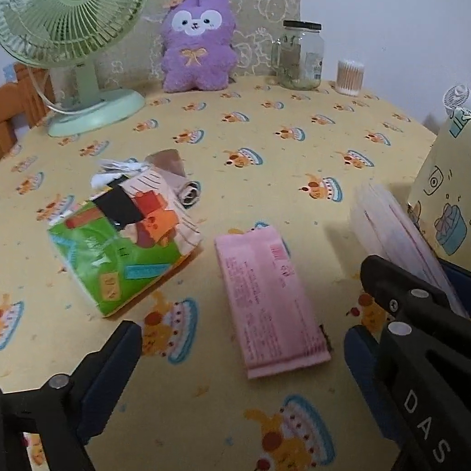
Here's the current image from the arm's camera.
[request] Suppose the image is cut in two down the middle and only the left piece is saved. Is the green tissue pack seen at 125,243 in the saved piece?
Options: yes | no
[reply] yes
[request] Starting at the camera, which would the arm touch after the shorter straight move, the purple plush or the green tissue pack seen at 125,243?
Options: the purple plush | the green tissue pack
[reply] the green tissue pack
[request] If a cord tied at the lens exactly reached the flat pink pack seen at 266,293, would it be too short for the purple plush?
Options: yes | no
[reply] yes
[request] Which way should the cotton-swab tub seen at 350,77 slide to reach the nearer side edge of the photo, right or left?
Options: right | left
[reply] right
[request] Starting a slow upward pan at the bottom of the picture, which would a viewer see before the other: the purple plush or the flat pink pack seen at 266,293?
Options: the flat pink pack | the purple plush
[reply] the flat pink pack
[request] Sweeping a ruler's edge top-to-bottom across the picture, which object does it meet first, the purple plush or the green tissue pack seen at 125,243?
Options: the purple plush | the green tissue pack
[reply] the purple plush
